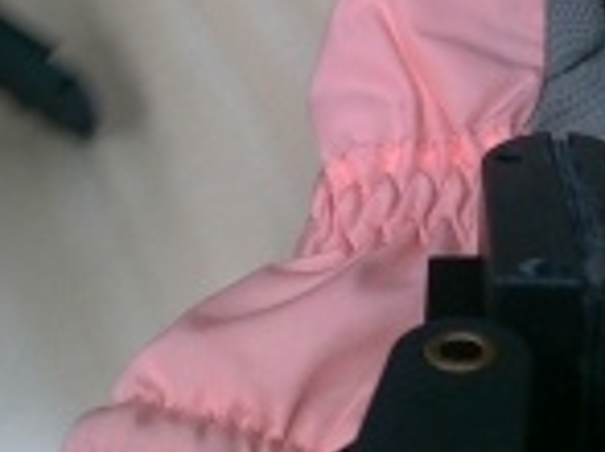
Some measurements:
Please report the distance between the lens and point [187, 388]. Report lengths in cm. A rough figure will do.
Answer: About 13 centimetres from the camera.
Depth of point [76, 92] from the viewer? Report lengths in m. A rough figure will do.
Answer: About 0.21 metres from the camera.
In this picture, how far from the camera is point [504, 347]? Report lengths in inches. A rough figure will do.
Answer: About 3 inches from the camera.
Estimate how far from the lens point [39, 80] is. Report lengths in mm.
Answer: Somewhere near 208 millimetres.
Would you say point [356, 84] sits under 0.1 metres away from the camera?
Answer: no
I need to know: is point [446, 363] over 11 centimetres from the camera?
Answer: no
